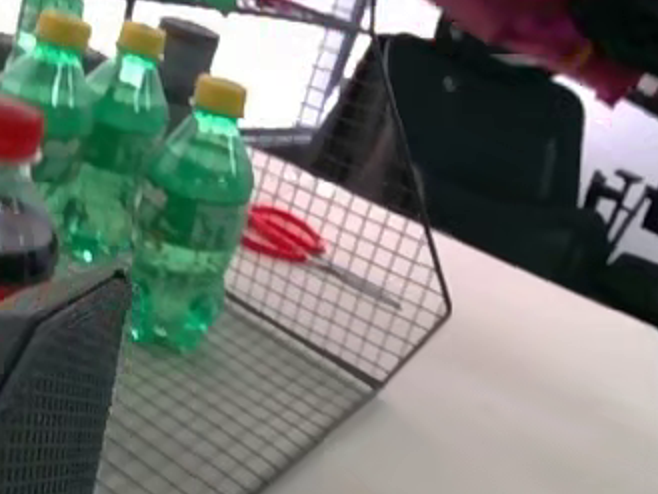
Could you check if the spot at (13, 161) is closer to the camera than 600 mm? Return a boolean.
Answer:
True
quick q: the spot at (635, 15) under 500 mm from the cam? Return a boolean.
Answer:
True
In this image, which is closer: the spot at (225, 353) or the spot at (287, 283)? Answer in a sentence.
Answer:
The closer one is the spot at (225, 353).
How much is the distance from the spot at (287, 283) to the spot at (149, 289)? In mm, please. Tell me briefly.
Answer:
176 mm
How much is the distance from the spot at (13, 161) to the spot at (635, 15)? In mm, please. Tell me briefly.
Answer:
Around 238 mm.
